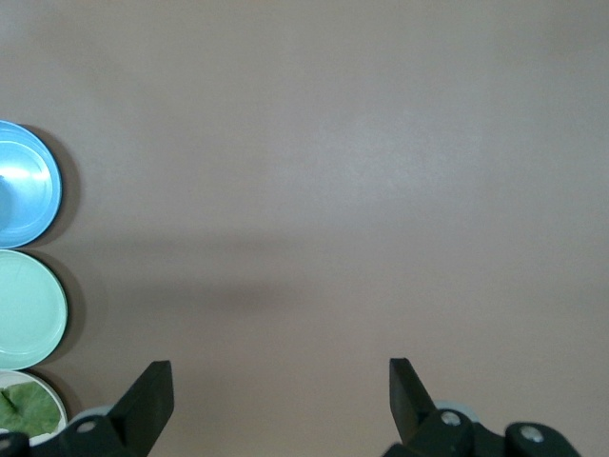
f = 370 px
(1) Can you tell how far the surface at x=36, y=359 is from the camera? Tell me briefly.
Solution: 58.7 cm.
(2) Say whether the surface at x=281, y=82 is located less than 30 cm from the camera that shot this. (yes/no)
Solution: No.
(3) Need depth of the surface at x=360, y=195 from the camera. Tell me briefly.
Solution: 57.5 cm or so.
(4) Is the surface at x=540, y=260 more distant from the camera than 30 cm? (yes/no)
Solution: Yes.
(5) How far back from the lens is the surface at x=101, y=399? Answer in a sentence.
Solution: It's about 61.9 cm away.
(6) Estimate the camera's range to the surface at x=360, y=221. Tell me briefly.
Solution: 58.0 cm from the camera.
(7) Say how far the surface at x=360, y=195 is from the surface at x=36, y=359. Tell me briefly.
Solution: About 58.1 cm apart.
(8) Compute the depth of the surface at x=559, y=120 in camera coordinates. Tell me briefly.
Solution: 55.8 cm or so.
